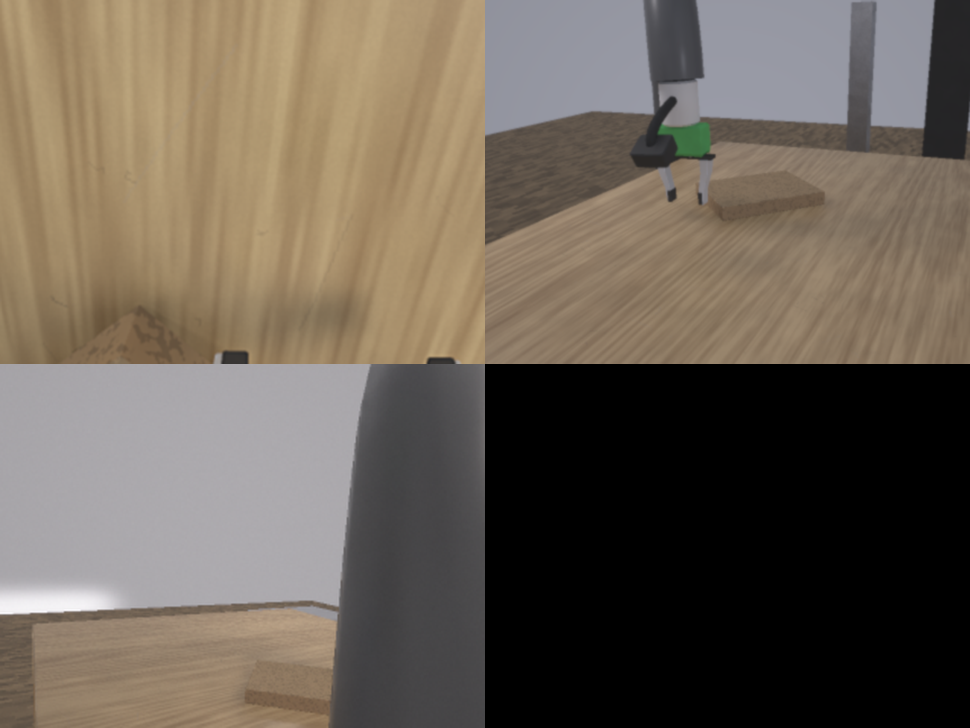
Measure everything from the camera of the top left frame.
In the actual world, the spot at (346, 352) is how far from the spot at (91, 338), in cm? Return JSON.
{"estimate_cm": 8.1}
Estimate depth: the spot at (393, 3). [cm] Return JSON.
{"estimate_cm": 11.2}
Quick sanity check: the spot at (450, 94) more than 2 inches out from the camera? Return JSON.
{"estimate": true}
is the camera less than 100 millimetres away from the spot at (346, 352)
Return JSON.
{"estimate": false}
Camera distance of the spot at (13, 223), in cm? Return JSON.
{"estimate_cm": 14.6}
